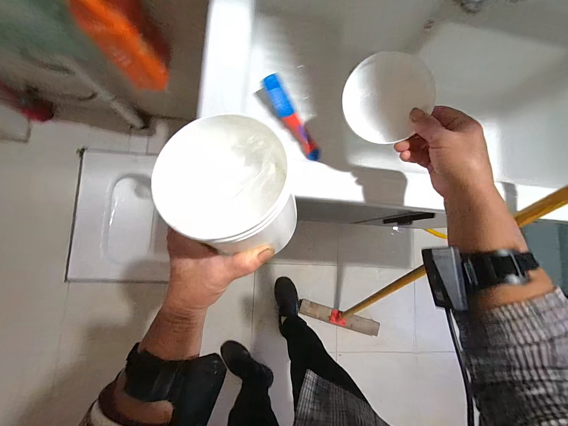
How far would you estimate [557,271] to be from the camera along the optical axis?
85.7 cm

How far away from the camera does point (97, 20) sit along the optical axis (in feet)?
1.811

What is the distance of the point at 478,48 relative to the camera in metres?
0.529

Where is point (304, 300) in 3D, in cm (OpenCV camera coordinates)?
(8.9, 37.7, 107.3)

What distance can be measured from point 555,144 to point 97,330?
66.14 inches

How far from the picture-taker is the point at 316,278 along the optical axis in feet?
3.697

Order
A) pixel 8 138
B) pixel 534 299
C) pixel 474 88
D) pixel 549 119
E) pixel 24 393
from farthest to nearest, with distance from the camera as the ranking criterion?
pixel 8 138
pixel 24 393
pixel 474 88
pixel 549 119
pixel 534 299

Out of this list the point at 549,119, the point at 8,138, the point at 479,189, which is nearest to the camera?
the point at 479,189

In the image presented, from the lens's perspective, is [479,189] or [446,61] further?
[446,61]

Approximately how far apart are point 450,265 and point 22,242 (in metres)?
2.030

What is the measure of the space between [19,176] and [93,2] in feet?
4.659

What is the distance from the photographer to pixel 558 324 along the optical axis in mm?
224

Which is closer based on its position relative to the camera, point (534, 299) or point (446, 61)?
point (534, 299)

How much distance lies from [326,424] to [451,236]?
316 mm

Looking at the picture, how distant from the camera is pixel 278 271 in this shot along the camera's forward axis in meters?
1.127

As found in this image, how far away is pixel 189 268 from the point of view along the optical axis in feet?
0.797

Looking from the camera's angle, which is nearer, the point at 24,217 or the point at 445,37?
the point at 445,37

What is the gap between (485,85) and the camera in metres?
0.566

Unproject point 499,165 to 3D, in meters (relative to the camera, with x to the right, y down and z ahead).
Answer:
(0.504, -0.111, 0.584)

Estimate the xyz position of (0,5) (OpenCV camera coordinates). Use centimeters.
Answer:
(-67.7, -49.7, 59.7)

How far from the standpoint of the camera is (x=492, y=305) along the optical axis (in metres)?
0.251

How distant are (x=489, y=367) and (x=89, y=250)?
55.13 inches

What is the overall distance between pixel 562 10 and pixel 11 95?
179.7 cm
